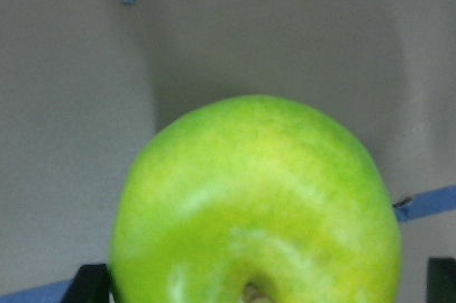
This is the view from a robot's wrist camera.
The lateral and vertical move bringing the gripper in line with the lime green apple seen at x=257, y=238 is 0.2 inches left and 1.0 inches up.
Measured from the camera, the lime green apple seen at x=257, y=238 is 4.9 inches away.
